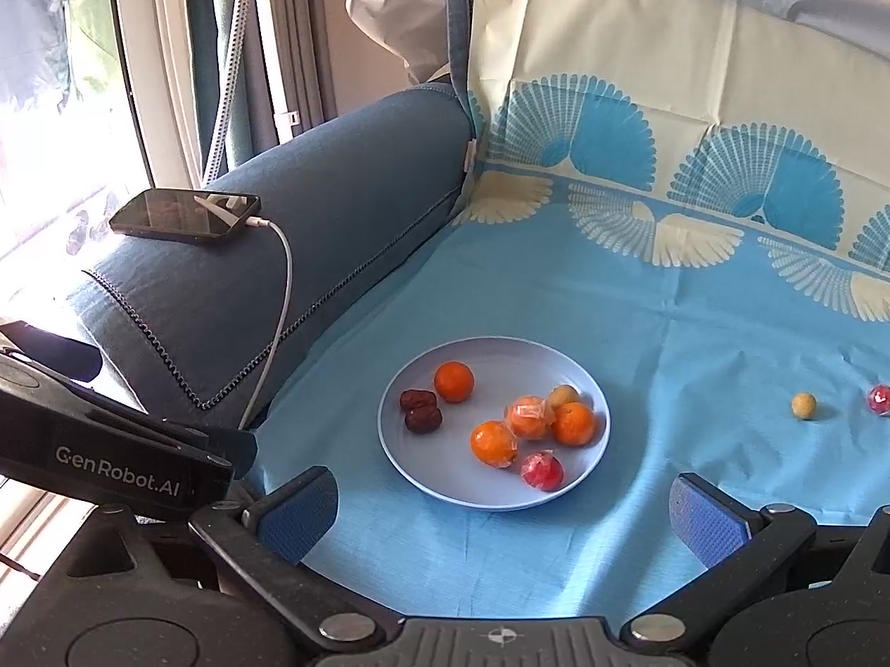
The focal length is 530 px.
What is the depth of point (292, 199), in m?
0.494
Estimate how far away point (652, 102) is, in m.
0.676
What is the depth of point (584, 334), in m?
0.561
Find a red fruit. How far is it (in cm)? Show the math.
Pixel: (542, 468)
Opposite edges: (520, 471), (563, 471)
Apparent size = 563 - 520 = 43 px
Actual size: about 3.3 cm
Distance = focal length * actual size / apparent size = 530 * 3.3 / 43 = 40.7 cm
